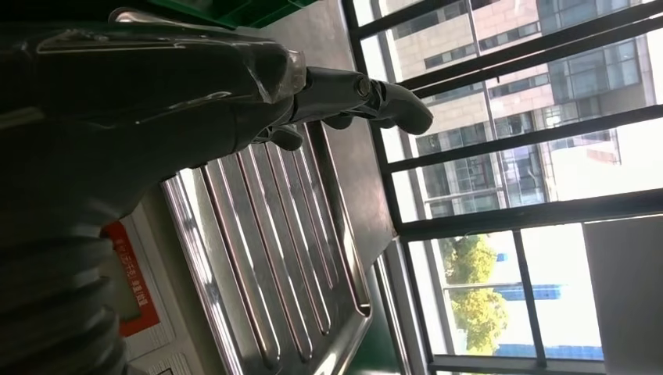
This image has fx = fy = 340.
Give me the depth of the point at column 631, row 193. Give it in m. approximately 2.325 meters
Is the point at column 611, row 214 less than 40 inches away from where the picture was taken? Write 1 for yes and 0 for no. 0
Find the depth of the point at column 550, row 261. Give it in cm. approximately 262.1 centimeters
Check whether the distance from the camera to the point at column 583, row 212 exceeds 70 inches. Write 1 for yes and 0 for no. 1
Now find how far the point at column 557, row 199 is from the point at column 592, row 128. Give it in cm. approximately 56.0 centimeters
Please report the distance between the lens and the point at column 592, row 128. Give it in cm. approximately 239.1 centimeters
